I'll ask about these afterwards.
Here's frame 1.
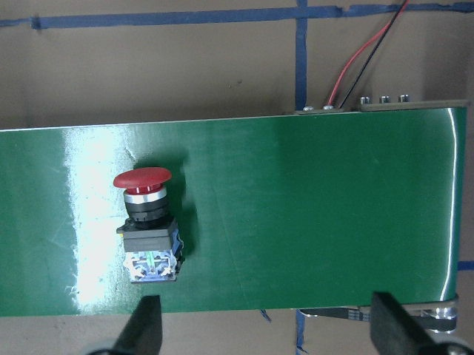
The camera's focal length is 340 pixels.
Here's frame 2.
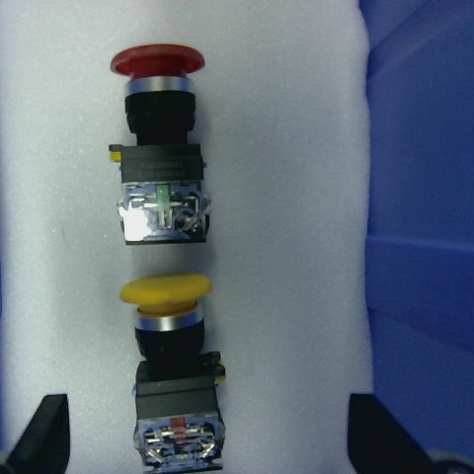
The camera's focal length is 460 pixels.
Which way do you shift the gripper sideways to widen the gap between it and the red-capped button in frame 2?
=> Right
